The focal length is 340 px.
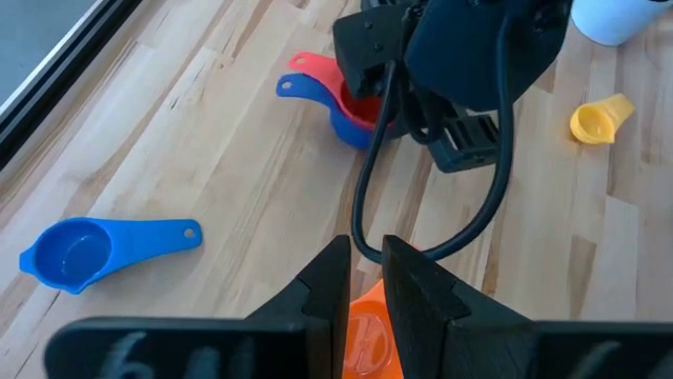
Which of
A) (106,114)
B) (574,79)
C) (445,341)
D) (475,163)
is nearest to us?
(445,341)

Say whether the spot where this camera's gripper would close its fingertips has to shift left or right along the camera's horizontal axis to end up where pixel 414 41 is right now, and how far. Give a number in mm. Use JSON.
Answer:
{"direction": "right", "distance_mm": 25}

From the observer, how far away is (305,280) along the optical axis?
0.240ft

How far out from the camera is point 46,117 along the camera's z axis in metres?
0.35

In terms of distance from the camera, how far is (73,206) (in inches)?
13.01

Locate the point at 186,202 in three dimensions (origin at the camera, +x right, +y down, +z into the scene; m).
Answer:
(-0.155, 0.010, 0.347)

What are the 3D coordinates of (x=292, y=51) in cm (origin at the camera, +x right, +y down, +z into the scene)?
(-5.8, -17.7, 42.7)

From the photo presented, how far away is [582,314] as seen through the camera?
1.203 feet

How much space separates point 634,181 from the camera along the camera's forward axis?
43.5 centimetres

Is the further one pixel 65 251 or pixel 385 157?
pixel 385 157

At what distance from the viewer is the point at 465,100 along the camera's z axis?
0.553 ft

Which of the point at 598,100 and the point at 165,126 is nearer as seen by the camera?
the point at 165,126

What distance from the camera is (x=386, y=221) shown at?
0.37 metres

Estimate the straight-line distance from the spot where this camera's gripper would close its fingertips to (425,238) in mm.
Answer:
276

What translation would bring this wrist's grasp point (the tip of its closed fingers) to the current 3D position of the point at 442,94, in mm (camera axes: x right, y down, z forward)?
(42, -69, 62)

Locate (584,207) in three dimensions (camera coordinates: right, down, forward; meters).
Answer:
(0.299, 0.019, 0.411)

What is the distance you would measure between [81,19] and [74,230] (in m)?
0.25

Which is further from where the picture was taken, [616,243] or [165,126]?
[616,243]

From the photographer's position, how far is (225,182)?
36.0cm

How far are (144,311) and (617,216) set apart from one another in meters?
0.54

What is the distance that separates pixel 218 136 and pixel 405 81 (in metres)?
0.23

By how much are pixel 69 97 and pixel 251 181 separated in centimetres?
21.9

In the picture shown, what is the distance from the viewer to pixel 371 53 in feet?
0.73

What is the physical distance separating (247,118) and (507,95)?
300 mm

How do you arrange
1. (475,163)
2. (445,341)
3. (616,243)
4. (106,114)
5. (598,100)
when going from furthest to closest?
(598,100) > (616,243) > (106,114) > (475,163) > (445,341)

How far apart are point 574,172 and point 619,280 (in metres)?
0.14

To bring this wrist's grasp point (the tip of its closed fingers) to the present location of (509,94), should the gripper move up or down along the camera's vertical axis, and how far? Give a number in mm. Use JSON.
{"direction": "up", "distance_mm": 63}
